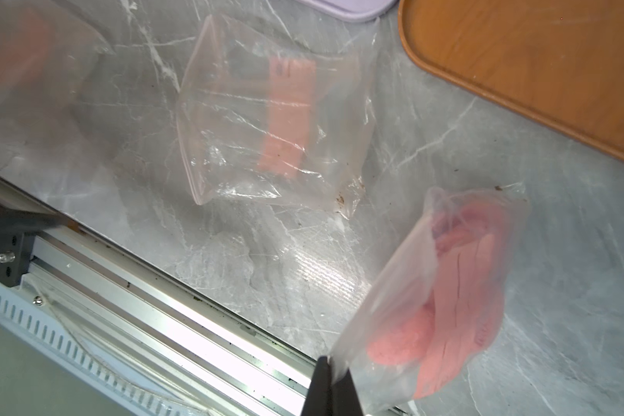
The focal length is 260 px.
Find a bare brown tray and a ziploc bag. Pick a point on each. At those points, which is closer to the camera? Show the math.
Bare brown tray: pixel (599, 65), depth: about 16.7 cm
Ziploc bag: pixel (276, 122), depth: about 21.2 cm
Compare the depths: 16.7 < 21.2
Answer: bare brown tray
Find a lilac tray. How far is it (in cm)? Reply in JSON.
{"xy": [359, 13], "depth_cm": 18.7}
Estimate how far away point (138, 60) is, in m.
0.230
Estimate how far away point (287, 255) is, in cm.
22.5
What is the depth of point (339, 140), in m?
0.206
